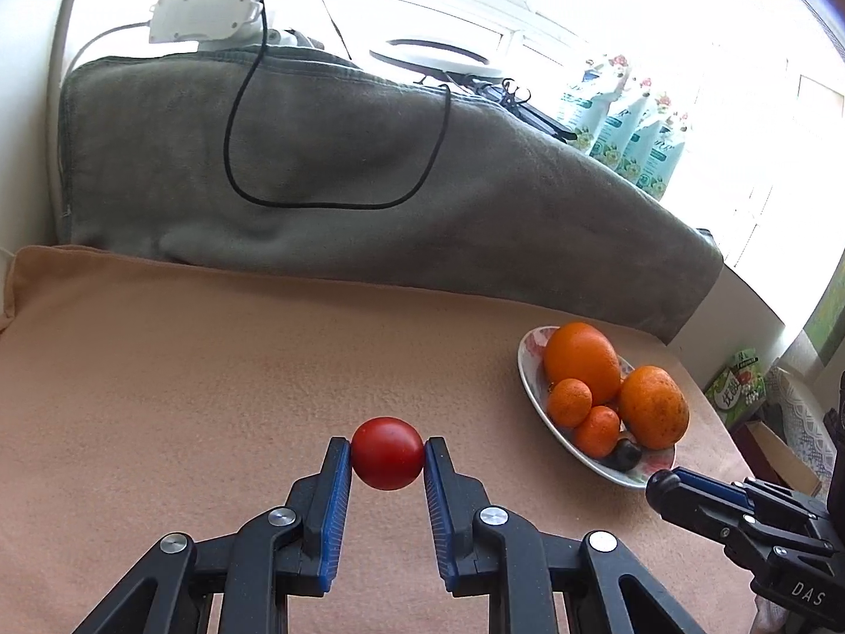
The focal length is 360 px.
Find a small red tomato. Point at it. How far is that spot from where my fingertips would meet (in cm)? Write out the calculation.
Where the fingertips would meet: pixel (387, 449), depth: about 13.1 cm
Small red tomato: pixel (386, 445), depth: about 11.3 cm
Forward = object depth - fingertip depth = 11.3 - 13.1 = -1.8 cm
Right of the fingertips: about 0.0 cm
Down from the fingertips: about -0.6 cm
Total distance = sqrt(forward^2 + right^2 + down^2) = sqrt((-1.8)^2 + 0.0^2 + (-0.6)^2) = 1.9 cm
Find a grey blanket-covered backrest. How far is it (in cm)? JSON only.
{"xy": [513, 214], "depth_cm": 28.5}
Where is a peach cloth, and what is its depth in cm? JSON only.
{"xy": [134, 400], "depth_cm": 18.6}
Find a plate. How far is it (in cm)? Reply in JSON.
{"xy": [533, 344], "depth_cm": 30.0}
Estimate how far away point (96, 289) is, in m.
0.233
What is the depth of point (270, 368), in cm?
23.8
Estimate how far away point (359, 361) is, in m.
0.266
